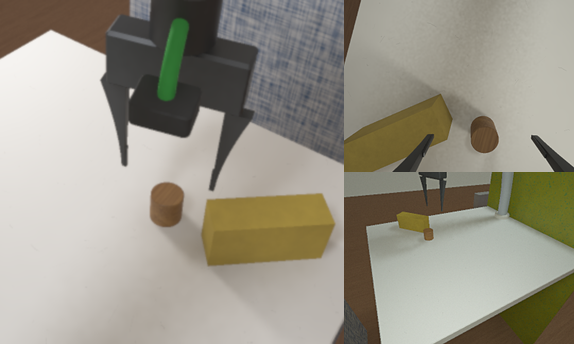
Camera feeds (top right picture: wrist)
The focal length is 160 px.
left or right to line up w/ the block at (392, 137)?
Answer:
left
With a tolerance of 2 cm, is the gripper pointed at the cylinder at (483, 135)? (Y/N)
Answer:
N
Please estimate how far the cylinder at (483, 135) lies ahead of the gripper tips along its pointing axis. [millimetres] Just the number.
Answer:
83
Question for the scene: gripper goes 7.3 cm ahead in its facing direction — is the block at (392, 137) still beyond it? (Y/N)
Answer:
N
